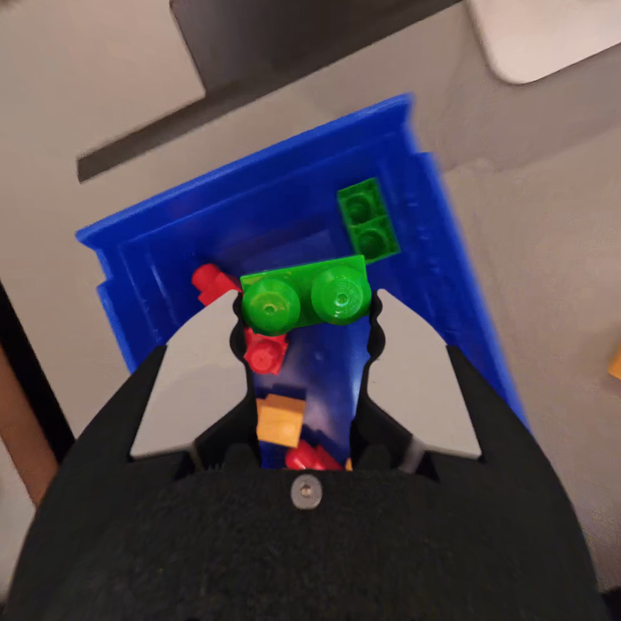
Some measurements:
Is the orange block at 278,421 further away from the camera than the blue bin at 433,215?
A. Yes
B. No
A
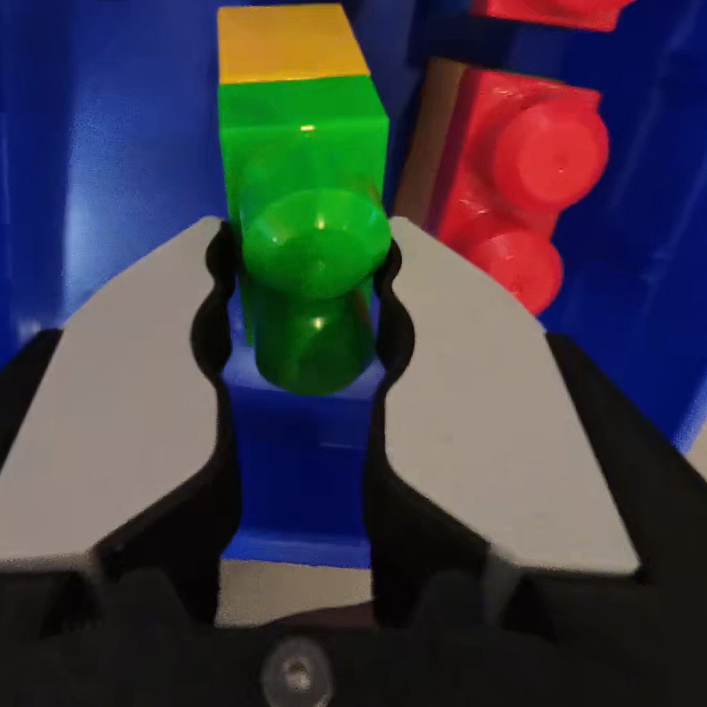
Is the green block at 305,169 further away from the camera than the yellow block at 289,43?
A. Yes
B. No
B
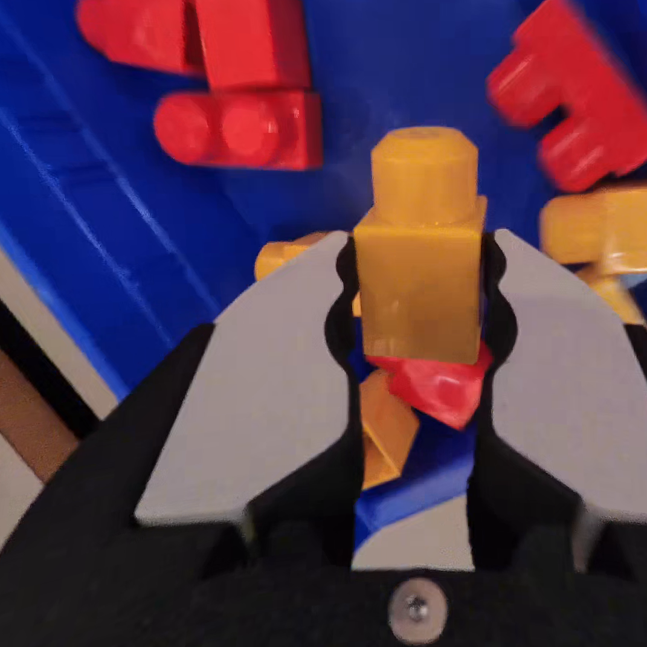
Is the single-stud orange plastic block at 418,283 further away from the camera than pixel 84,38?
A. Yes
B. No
B
